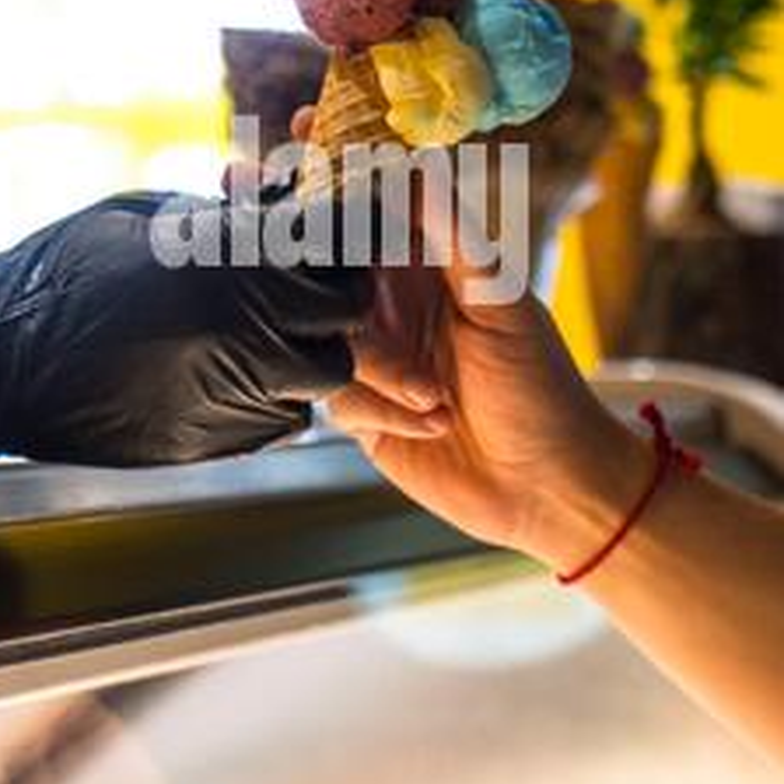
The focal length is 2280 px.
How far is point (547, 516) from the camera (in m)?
0.95
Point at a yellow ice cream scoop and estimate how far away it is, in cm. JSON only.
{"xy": [432, 85], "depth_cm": 70.5}
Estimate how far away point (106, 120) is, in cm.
75.9
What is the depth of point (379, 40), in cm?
71.5
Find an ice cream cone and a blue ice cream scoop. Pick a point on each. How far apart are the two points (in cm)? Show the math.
Ice cream cone: pixel (344, 124), depth ≈ 73.0 cm
Blue ice cream scoop: pixel (512, 40), depth ≈ 71.4 cm
Difference in the image plane ≈ 5.8 cm
Depth difference = 73.0 - 71.4 = 1.6 cm
Straight-line distance = √(difference in the image plane² + depth difference²) = √(5.8² + 1.6²) = 6.0 cm
